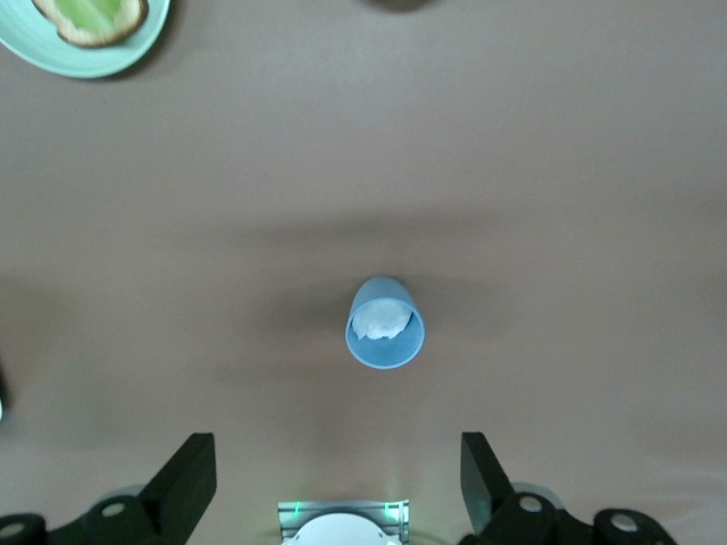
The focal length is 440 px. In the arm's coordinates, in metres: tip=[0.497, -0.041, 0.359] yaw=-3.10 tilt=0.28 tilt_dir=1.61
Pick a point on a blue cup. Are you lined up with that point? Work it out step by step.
Blue cup: pixel (384, 352)
Going straight down, the gripper lands at: (356, 217)
Offset right in the picture ≈ 0.028 m
Offset up in the picture ≈ -0.132 m
Picture right, in the arm's axes = (cos(yaw), sin(yaw)) = (cos(-3.10), sin(-3.10)) = (-0.999, -0.042)
Picture up, in the arm's axes = (-sin(yaw), cos(yaw)) = (0.042, -0.999)
Move = offset right × picture right + offset up × picture up = 0.028 × (-0.999, -0.042) + (-0.132) × (0.042, -0.999) = (-0.034, 0.131) m
New position = tip + move = (0.497, -0.041) + (-0.034, 0.131) = (0.463, 0.090) m
Distance to move = √((-0.034)² + 0.131²) = 0.135 m
Lined up (within 0.02 m)? 0.135 ≥ 0.02, so no
